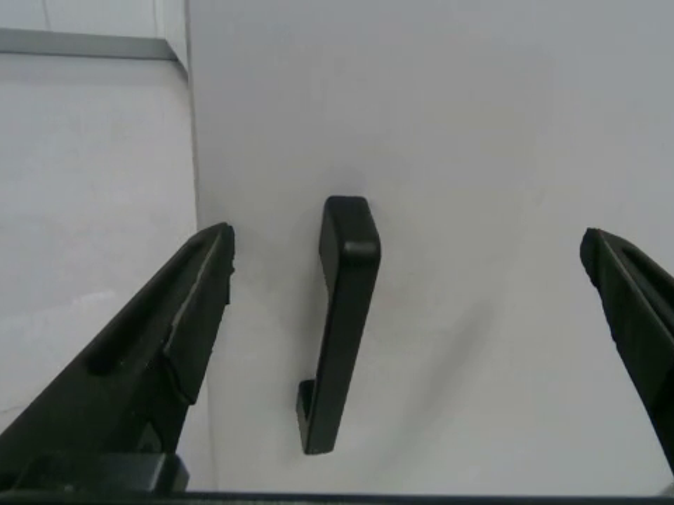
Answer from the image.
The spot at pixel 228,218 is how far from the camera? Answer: Close to 0.151 m.
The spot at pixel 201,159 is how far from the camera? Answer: Close to 0.140 m.
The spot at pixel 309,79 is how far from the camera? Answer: Close to 0.137 m.
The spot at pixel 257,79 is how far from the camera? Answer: Close to 0.134 m.
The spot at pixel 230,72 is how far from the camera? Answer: Close to 0.132 m.
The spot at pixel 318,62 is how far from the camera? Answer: Close to 0.136 m.
